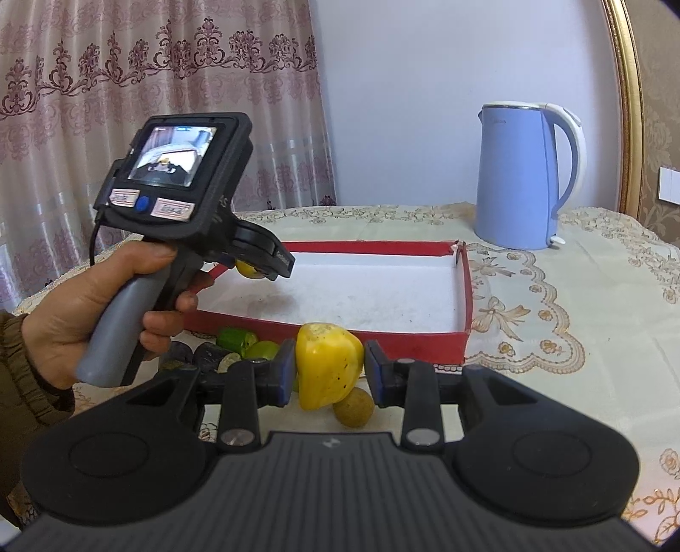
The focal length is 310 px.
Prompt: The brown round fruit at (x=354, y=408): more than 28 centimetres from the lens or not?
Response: Nope

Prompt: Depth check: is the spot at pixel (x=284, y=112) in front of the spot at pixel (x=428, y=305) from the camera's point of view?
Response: Nope

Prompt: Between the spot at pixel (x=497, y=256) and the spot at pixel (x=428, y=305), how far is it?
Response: 18.1 centimetres

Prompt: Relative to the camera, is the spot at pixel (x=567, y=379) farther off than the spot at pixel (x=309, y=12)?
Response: Nope

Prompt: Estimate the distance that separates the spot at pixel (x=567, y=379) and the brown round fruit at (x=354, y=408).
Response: 18.5 centimetres

